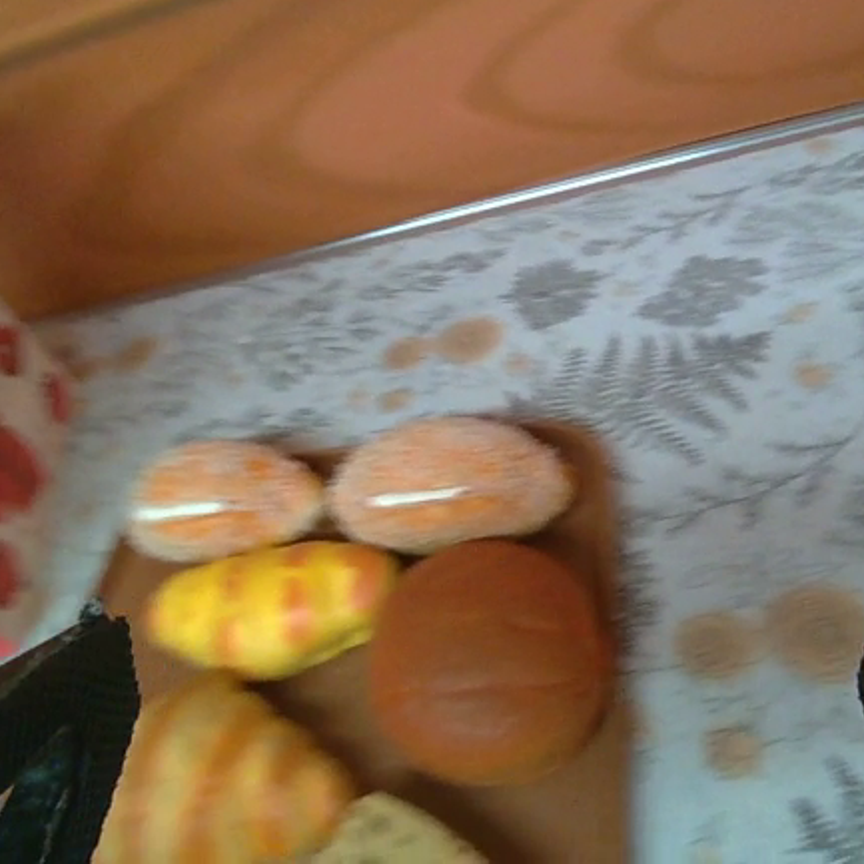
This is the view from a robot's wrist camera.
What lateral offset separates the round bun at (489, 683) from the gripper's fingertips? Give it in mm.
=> Left 1 millimetre
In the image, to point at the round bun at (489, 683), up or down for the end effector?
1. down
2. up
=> 1.
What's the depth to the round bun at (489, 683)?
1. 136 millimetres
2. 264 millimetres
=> 2.
